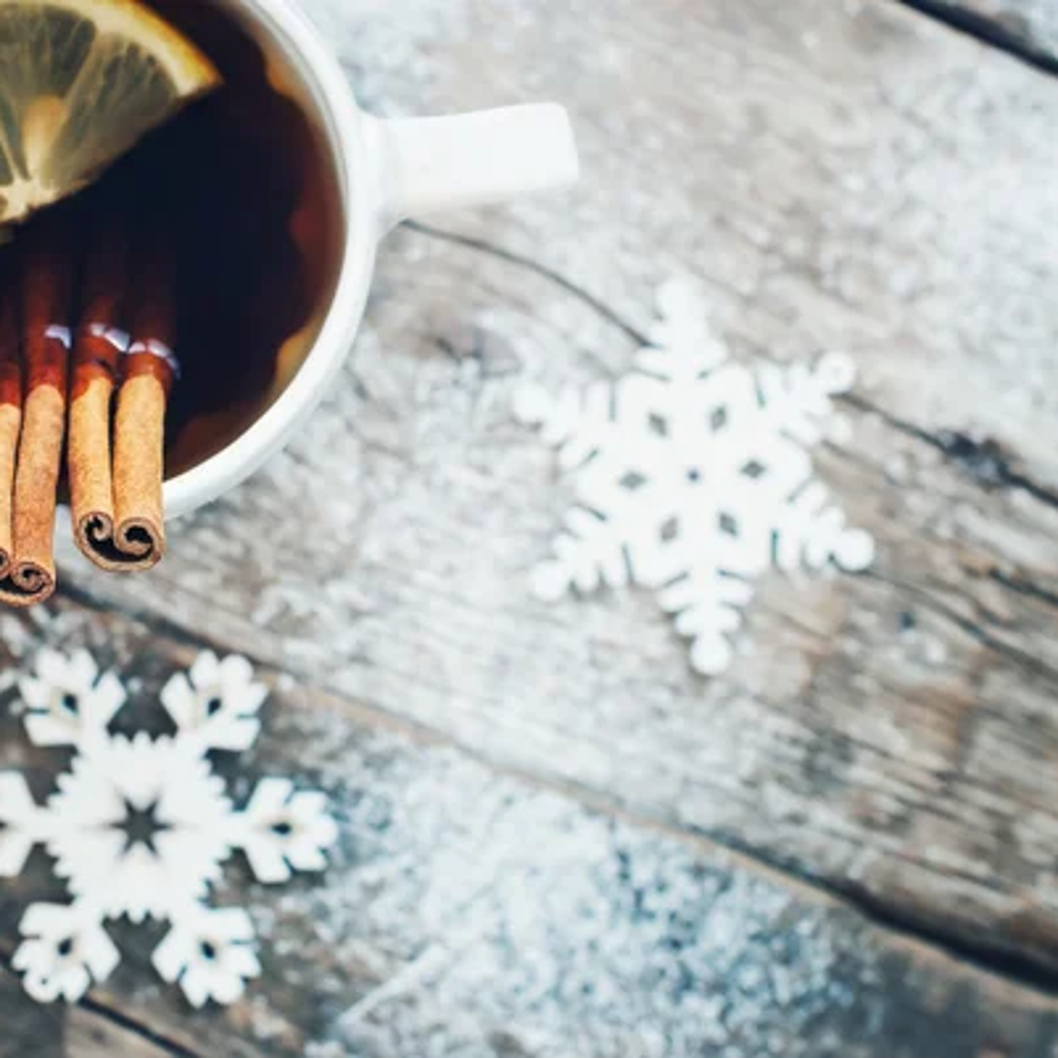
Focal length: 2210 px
(1) Is the cinnamon stick at (40,410) nearer the camera than the large snowflake ornament at (695,476), or is it the reverse?
Solution: cinnamon stick
(2) From this photo, how wide is the cup handle at (473,159) in cm?
Solution: 1.2
(3) how far apart the cup handle at (473,159) and the cinnamon stick at (40,410)
[cm]
Solution: 6.3
(4) Quick one: depth of the cup handle at (473,159) in cm?
Solution: 28.0
